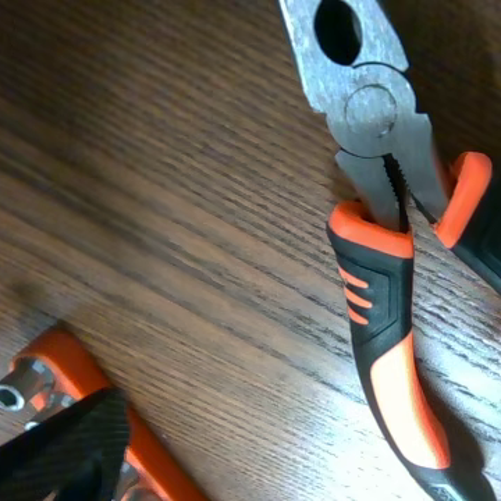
How much left-right adjustment before the fingers are lined up with the orange pliers seen at (379, 291)? Tell me briefly. I'd say 12 millimeters right.
tcp to the orange pliers seen at (379, 291) along the approach axis, how far
Tell me briefly. About 7 millimeters, forward only.
In the picture from the camera on the wrist, what's the up/down difference between the orange pliers seen at (379, 291) and the gripper's direction line? Tell me briefly. 26 millimeters up in the wrist view.
